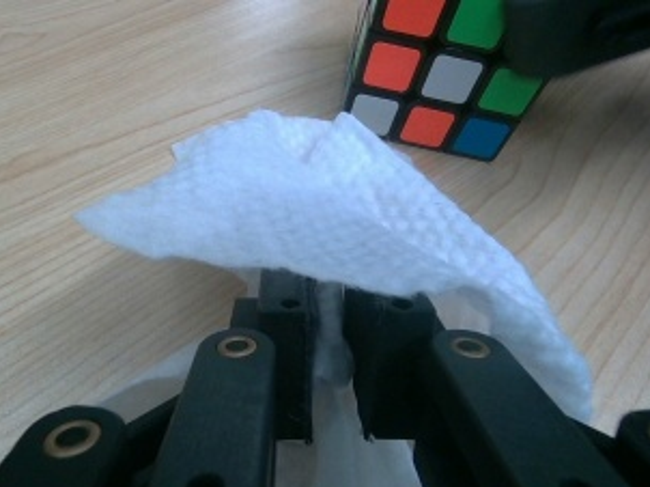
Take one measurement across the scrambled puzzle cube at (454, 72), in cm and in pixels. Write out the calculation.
Actual span ≈ 5.6 cm
Edges: (354, 52), (538, 89)
Span in pixels = √((538 - 354)² + (89 - 52)²) = 188 px
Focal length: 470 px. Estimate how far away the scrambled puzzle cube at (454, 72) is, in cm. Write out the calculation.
Distance = focal length × actual span / span in pixels = 470 × 5.6 / 188 = 14.0 cm
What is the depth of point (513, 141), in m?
0.17
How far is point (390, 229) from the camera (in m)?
0.09
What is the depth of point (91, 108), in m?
0.15
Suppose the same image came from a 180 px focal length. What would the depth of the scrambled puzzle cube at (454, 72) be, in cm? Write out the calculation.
Distance = focal length × actual span / span in pixels = 180 × 5.6 / 188 = 5.4 cm
